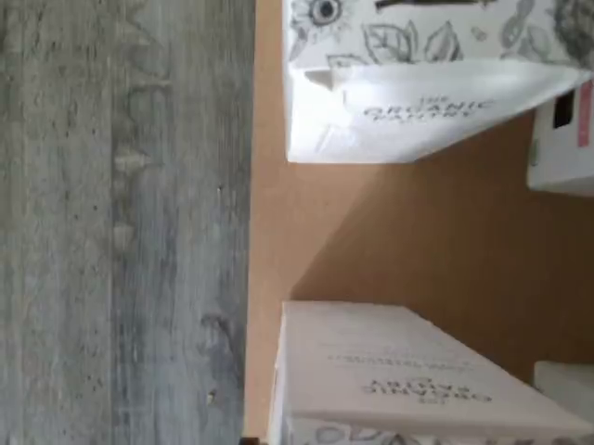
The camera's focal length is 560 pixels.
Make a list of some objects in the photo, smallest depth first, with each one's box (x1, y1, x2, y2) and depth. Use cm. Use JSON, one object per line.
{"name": "white box", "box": [282, 0, 594, 162], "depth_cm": 11.3}
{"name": "white box", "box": [268, 302, 594, 445], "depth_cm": 15.0}
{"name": "white box", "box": [528, 81, 594, 196], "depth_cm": 25.4}

